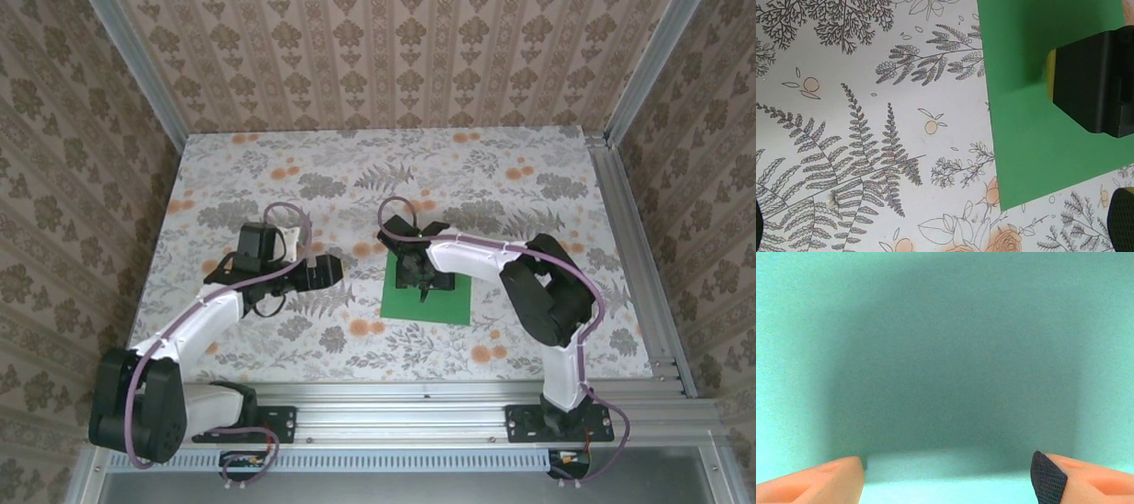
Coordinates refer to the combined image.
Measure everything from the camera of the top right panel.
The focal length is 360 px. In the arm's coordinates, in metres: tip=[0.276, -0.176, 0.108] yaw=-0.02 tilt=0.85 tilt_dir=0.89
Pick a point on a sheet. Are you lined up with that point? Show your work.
Sheet: pixel (1033, 19)
Going straight down, the gripper lands at: (819, 178)
Error right in the image ~ 0.159 m
Error up in the image ~ 0.107 m
Image right, in the arm's axes = (cos(yaw), sin(yaw)) = (cos(-0.02), sin(-0.02)) = (1.000, -0.020)
Image up, in the arm's axes = (-sin(yaw), cos(yaw)) = (0.020, 1.000)
Move = error right * image right + error up * image up = 0.159 * (1.000, -0.020) + 0.107 * (0.020, 1.000) = (0.161, 0.104) m
New position = tip + move = (0.276, -0.176) + (0.161, 0.104) = (0.437, -0.072) m
Distance to move = sqrt(0.161**2 + 0.104**2) = 0.192 m
Lined up (within 0.02 m)? 0.192 >= 0.02, so no
